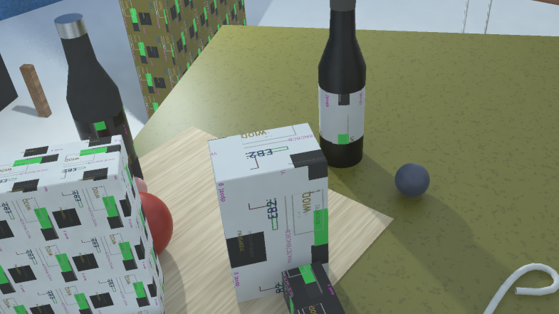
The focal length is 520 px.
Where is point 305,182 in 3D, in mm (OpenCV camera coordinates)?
(23, 23, 456)

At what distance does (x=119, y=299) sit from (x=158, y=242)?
0.265 ft

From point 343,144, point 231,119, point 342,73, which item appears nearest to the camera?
point 342,73

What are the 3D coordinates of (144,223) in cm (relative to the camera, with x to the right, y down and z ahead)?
(-12.9, 6.3, 49.5)

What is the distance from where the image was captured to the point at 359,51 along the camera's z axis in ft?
2.032

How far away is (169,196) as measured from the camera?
67.3 centimetres

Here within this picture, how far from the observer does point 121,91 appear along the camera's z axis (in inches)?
88.61

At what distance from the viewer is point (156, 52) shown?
5.784ft

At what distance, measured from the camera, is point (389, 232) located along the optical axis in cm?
59.7

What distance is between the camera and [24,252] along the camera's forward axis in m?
0.433

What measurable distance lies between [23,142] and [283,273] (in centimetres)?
176.9

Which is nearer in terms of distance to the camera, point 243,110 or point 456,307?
point 456,307

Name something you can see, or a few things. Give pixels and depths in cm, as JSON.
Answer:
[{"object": "ball", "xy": [412, 179], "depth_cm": 61.6}, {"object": "box", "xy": [271, 205], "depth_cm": 46.2}, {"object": "bottle", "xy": [92, 90], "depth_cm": 59.4}]

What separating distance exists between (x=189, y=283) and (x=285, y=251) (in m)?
0.124

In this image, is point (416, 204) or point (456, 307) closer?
point (456, 307)

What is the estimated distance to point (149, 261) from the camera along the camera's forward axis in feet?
1.592

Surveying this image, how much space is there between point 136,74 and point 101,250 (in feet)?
6.699

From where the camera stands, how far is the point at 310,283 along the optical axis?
0.492 metres
